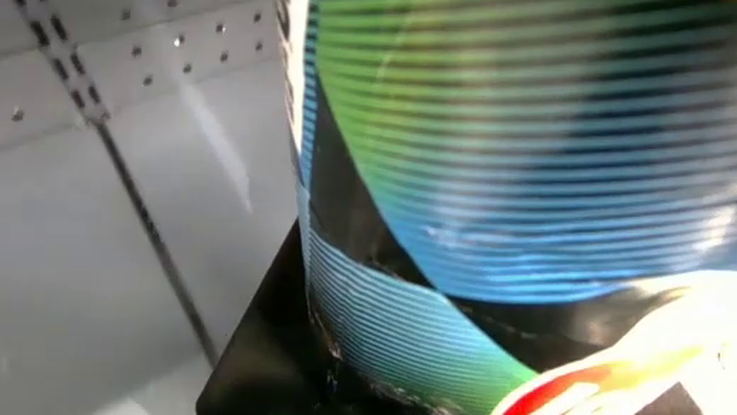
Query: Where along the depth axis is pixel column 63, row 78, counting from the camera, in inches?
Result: 9.8 inches
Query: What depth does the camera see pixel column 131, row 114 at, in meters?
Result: 0.269 meters
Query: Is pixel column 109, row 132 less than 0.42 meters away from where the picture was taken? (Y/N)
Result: Y
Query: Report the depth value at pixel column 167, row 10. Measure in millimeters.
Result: 265 millimeters
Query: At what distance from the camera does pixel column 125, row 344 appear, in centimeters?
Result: 21.2 centimeters
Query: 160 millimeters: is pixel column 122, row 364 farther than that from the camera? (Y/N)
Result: Y
